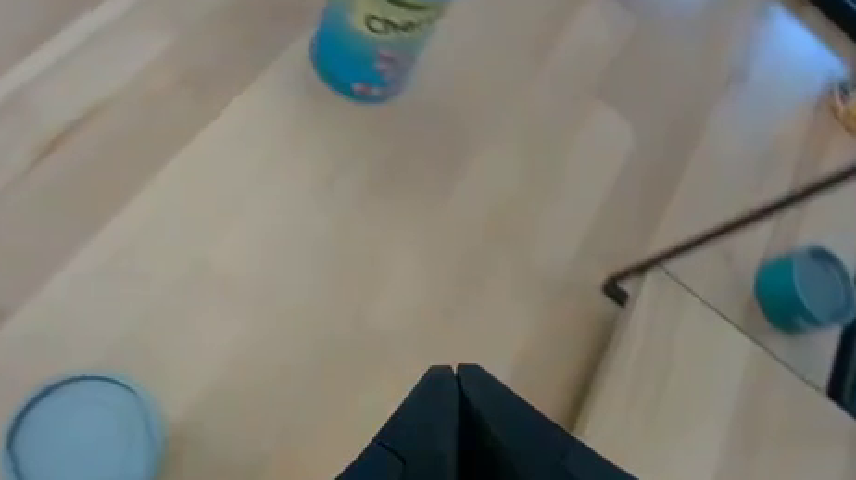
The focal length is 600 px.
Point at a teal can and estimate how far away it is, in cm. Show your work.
Pixel: (805, 290)
Opposite edges: (761, 306), (851, 276)
Apparent size = sqrt((851 - 761)**2 + (306 - 276)**2) = 95 px
True size ~ 7.6 cm
Depth = focal length * true size / apparent size = 600 * 7.6 / 95 = 48.0 cm
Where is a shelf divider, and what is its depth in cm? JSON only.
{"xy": [740, 227], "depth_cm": 32.0}
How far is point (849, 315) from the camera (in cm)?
44.9
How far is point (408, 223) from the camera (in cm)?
37.8
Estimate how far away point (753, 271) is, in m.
0.473
